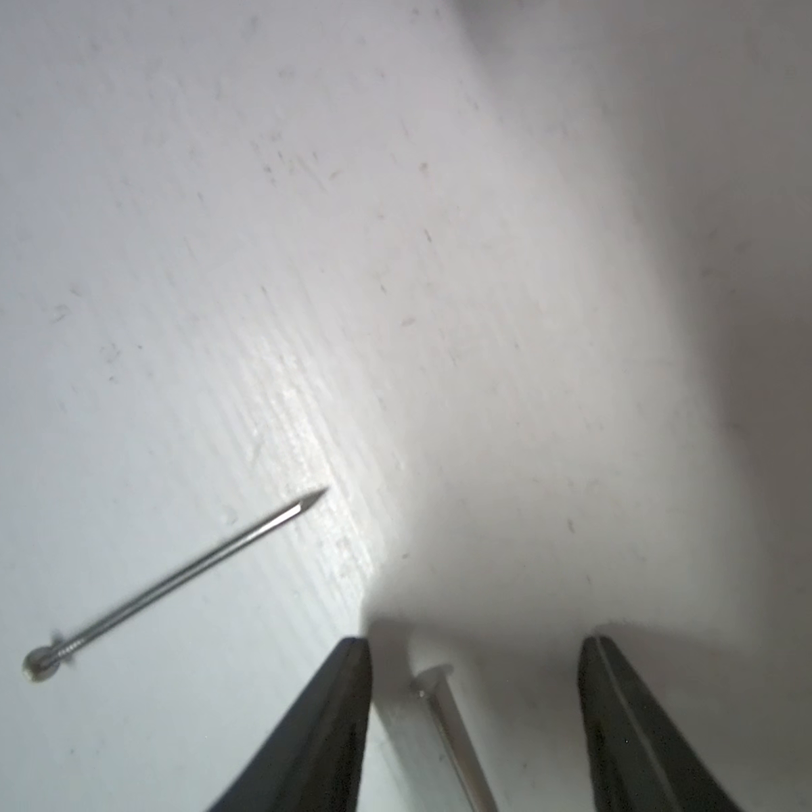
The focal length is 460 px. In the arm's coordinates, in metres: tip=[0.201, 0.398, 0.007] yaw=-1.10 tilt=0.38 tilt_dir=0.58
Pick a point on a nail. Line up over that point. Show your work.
Nail: at (448, 724)
Going straight down, the gripper lands at: (475, 661)
Gap right in the image: about -0.005 m
Gap up in the image: about -0.010 m
Image right, in the arm's axes = (cos(yaw), sin(yaw)) = (cos(-1.10), sin(-1.10)) = (0.454, -0.891)
Image up, in the arm's axes = (-sin(yaw), cos(yaw)) = (0.891, 0.454)
Move = gap right * image right + gap up * image up = -0.005 * (0.454, -0.891) + (-0.010) * (0.891, 0.454) = (-0.011, 0.000) m
New position = tip + move = (0.201, 0.398) + (-0.011, 0.000) = (0.190, 0.398) m
Length of the move = sqrt((-0.011)^2 + 0.000^2) = 0.011 m
Lined up before moving (within 0.02 m)? 0.011 < 0.02, so yes
